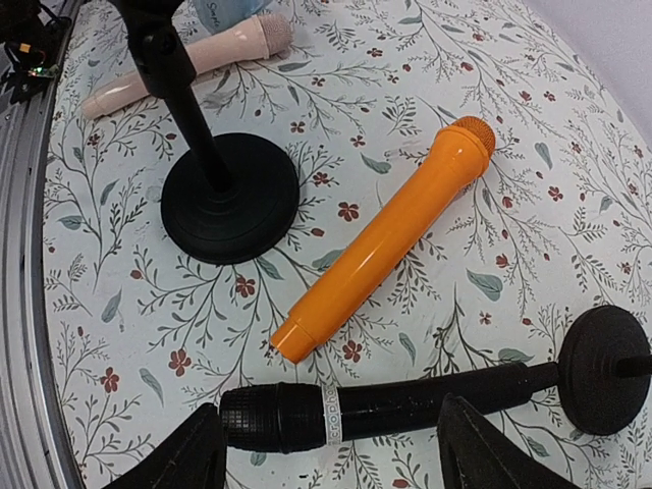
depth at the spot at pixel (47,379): 0.209 m
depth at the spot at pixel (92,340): 0.223 m
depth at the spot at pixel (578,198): 0.276 m
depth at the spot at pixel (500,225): 0.264 m
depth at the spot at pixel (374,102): 0.307 m
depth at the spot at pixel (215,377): 0.219 m
